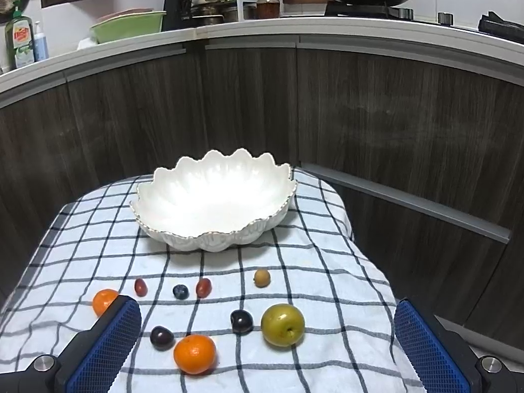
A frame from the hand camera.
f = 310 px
If you faced the camera, which of your ears, right or left, would be farther from the blueberry? Answer: left
To shove the blueberry toward the middle of the image, which side of it do you press on, left or right? Answer: left
